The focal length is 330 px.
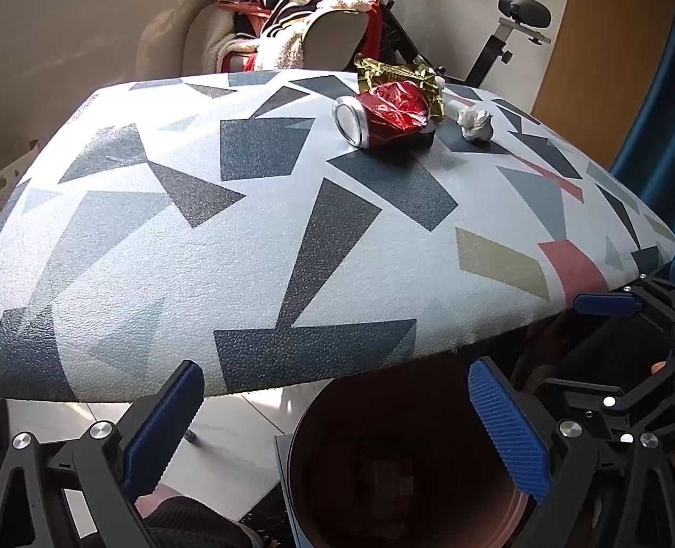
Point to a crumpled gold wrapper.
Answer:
(402, 74)

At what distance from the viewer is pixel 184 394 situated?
0.095 meters

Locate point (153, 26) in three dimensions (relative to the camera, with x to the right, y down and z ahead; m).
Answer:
(-0.645, -0.862, 0.768)

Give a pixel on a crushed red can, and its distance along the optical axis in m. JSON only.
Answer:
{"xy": [391, 117], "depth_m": 0.303}

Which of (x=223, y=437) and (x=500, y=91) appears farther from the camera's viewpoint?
(x=500, y=91)

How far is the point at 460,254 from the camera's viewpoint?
241 mm

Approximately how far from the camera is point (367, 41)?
96.0cm

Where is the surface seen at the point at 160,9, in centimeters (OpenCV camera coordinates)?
(-61.6, -91.9, 73.8)

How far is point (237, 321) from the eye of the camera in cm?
18.1

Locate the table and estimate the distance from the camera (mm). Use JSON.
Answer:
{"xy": [240, 242], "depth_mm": 222}

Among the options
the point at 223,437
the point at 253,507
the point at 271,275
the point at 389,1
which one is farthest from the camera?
the point at 389,1

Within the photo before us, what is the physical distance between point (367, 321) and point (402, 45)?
1.347 meters

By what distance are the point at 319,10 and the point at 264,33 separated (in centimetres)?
19.3

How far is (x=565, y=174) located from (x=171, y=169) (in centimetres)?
52.3

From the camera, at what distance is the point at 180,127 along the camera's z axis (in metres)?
0.339

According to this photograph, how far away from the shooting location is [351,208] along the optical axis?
0.262 meters

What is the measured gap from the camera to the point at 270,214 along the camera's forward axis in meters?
0.246

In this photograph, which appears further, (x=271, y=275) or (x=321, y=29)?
(x=321, y=29)

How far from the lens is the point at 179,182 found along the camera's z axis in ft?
0.856

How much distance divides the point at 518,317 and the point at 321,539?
0.808ft
